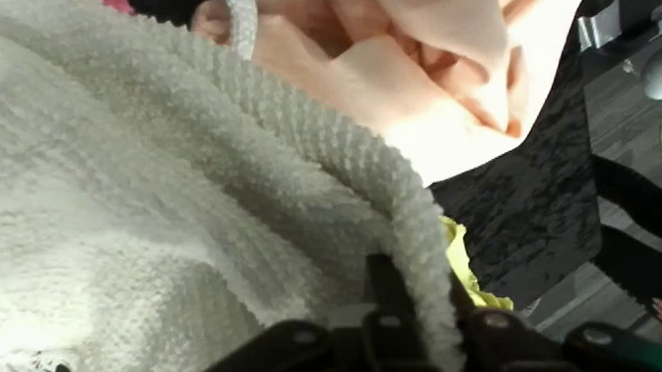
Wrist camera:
Question: Pixel (22, 96) is how far from the camera? Give it in mm. Answer in a sentence.
Answer: It's 165 mm away.

Question: Pixel (418, 200) is how far from the camera? Give it in mm. Answer in a sentence.
Answer: It's 151 mm away.

Question: Pixel (300, 195) is how far from the camera? Give it in mm. Answer in a sentence.
Answer: It's 164 mm away.

Question: Pixel (29, 175) is how far from the camera? Give it in mm. Answer in a sentence.
Answer: It's 164 mm away.

